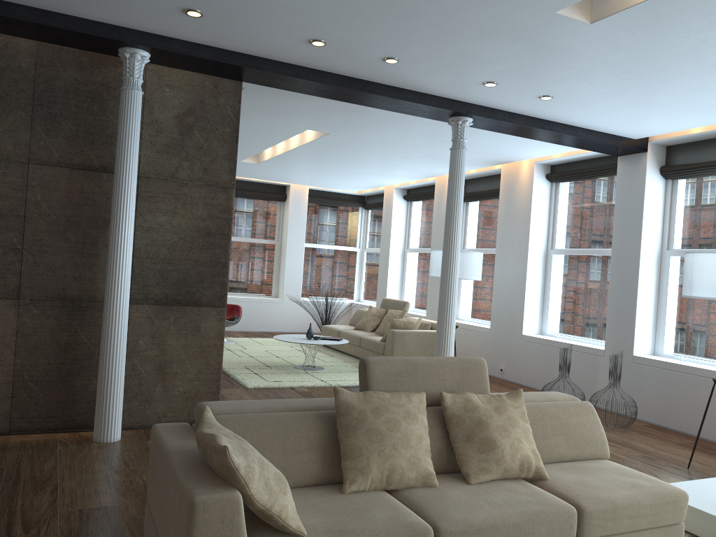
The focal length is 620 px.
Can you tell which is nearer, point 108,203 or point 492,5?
point 492,5

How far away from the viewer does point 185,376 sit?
5088 mm

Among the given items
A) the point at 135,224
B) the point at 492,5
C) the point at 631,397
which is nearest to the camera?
the point at 492,5

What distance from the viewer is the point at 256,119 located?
6966mm

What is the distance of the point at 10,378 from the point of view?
454 centimetres

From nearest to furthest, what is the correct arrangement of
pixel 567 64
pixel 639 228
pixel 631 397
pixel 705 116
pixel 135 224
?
pixel 567 64 → pixel 135 224 → pixel 705 116 → pixel 631 397 → pixel 639 228

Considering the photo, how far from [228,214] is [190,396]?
1.54 m

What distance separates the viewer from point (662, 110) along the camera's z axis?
5.52m

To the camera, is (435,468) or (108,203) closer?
(435,468)

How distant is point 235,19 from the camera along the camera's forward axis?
4.13m

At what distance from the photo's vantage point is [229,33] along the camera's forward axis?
172 inches

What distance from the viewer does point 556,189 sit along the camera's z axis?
845 cm

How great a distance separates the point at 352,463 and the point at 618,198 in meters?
5.45

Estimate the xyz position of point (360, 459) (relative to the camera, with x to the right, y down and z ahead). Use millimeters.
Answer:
(11, 873, 2831)

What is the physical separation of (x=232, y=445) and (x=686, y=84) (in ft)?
14.4

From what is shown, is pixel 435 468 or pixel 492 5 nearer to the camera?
pixel 435 468

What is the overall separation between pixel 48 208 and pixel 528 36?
11.9ft

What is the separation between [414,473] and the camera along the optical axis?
292 centimetres

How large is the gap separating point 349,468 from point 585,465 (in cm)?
148

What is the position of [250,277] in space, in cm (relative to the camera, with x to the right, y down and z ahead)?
(-218, 18, 1260)

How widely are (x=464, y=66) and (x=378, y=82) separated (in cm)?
85

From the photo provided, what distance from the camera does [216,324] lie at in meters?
5.19

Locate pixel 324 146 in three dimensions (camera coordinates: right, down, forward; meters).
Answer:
(-0.45, -1.63, 8.27)
